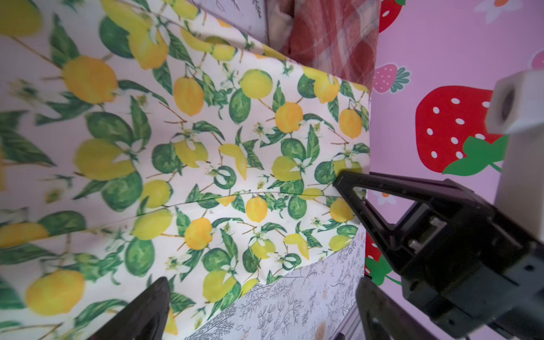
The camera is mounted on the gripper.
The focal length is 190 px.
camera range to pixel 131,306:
7.3 centimeters.
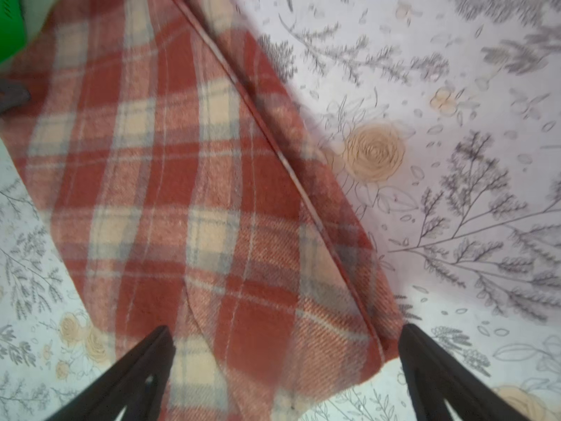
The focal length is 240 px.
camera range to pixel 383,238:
15.7 centimeters.
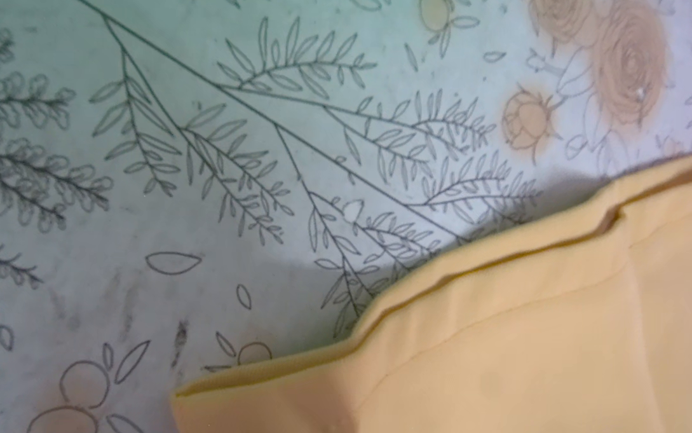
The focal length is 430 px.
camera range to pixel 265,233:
9.9 centimeters.
